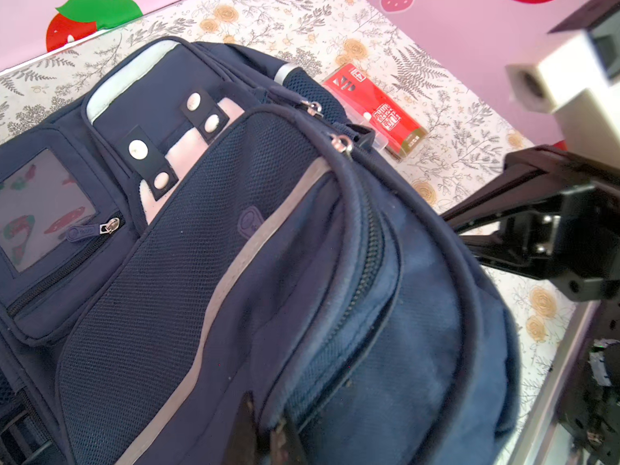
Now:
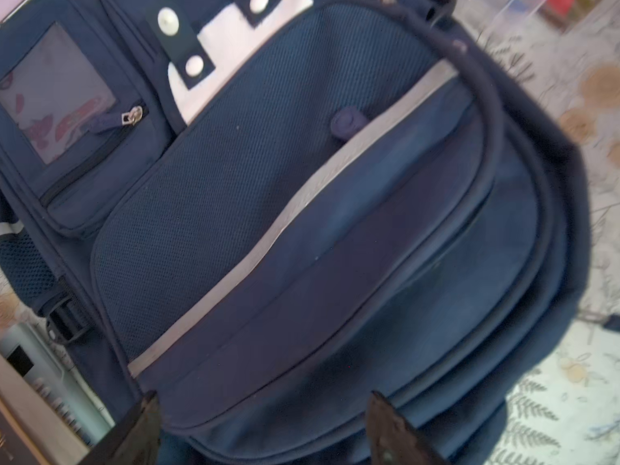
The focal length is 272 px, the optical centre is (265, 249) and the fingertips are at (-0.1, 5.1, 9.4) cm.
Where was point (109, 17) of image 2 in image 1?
[95, 146]
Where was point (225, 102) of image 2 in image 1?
[172, 208]
